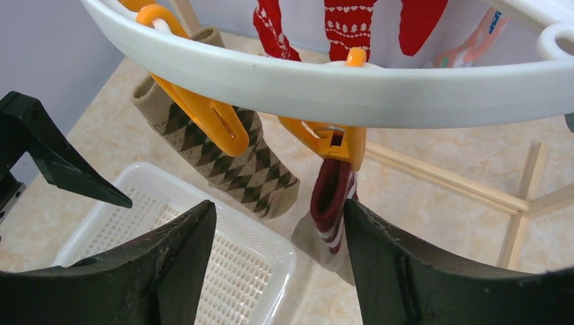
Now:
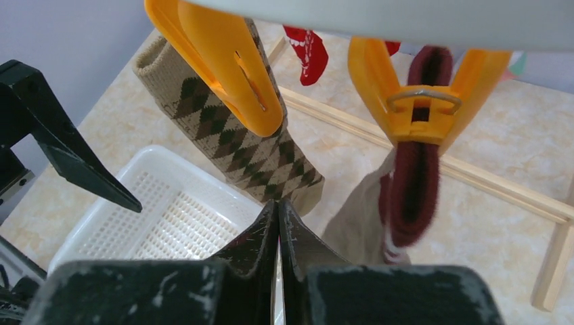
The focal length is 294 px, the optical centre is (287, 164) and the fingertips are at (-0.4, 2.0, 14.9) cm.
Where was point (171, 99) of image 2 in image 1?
[161, 119]
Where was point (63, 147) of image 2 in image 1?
[61, 161]
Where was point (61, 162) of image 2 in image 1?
[57, 174]
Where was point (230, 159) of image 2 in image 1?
[211, 166]
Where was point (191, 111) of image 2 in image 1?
[177, 128]
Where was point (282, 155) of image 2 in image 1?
[259, 161]
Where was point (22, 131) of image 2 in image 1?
[20, 150]
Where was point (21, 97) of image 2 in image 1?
[28, 125]
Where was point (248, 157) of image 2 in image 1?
[227, 164]
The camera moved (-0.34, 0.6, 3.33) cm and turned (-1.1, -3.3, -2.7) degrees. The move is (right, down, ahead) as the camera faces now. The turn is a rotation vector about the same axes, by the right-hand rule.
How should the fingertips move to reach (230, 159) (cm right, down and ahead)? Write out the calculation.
Match in image 1: (211, 166)
Lens distortion: small
Corrected for the turn = (211, 166) rotated by (1.1, 3.3, 2.7) degrees = (229, 157)
Disparity in y = 157 - 159 = -2 px, too small to triangulate
Estimated depth ≈ 22.7 cm
Right of the camera = (x - centre x) · depth / focal length = (230 - 287) · 22.7 / 294 = -4.4 cm
Down from the camera = (y - centre y) · depth / focal length = (159 - 164) · 22.7 / 294 = -0.4 cm
Offset = (right, down, depth) - fingertips = (-4.4, -0.4, 22.7) - (-0.4, 2.0, 14.9) = (-4.0, -2.4, 7.8) cm
Is that point where the fingertips would close? no
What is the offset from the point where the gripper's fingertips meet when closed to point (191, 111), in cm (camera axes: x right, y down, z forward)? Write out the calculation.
Match in image 1: (177, 128)
Lens distortion: small
Corrected for the turn = (177, 128) rotated by (1.1, 3.3, 2.7) degrees = (198, 118)
Disparity in x = 198 - 191 = 7 px, too small to triangulate
Estimated depth ≈ 16.7 cm
Right of the camera = (x - centre x) · depth / focal length = (191 - 287) · 16.7 / 294 = -5.5 cm
Down from the camera = (y - centre y) · depth / focal length = (111 - 164) · 16.7 / 294 = -3.0 cm
Offset = (right, down, depth) - fingertips = (-5.5, -3.0, 16.7) - (-0.4, 2.0, 14.9) = (-5.1, -5.0, 1.8) cm
Is that point where the fingertips would close? no
